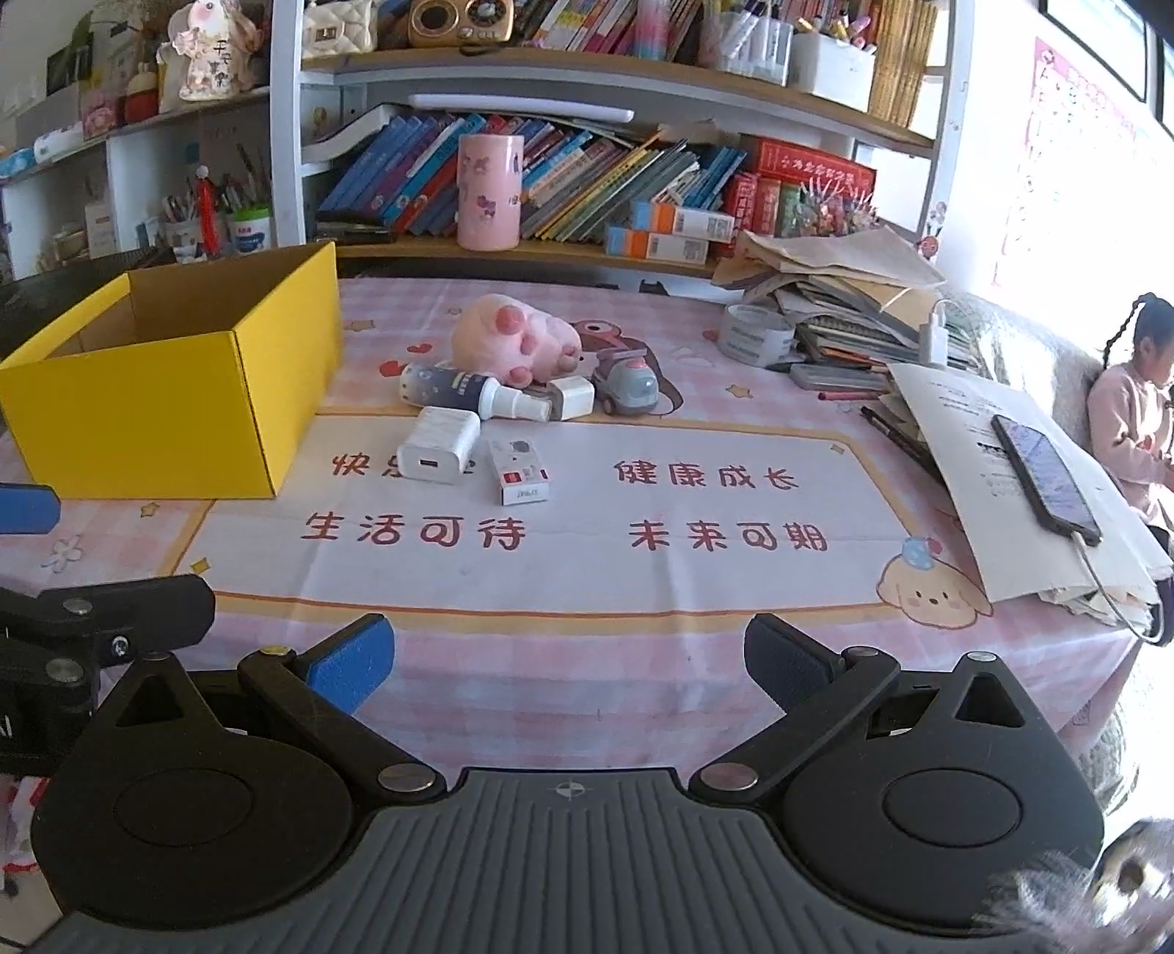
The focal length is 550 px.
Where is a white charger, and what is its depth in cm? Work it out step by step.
Position in the image: (439, 445)
Endpoints: (405, 440), (472, 450)
Span in pixels = √((472 - 405)² + (450 - 440)²) = 68 px
Physical span ≈ 4.3 cm
Distance from the camera = focal length · physical span / span in pixels = 550 · 4.3 / 68 = 34.8 cm
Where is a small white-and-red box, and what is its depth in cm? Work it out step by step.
Position in the image: (519, 470)
Endpoints: (496, 475), (540, 463)
Span in pixels = √((540 - 496)² + (475 - 463)²) = 46 px
Physical span ≈ 2.9 cm
Distance from the camera = focal length · physical span / span in pixels = 550 · 2.9 / 46 = 34.7 cm
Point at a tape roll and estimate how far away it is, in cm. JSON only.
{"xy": [756, 335], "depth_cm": 52.6}
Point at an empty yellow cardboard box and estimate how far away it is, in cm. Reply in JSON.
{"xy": [177, 382], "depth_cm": 25.3}
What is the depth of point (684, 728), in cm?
25.3
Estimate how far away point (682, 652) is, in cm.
25.8
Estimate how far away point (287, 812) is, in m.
0.046
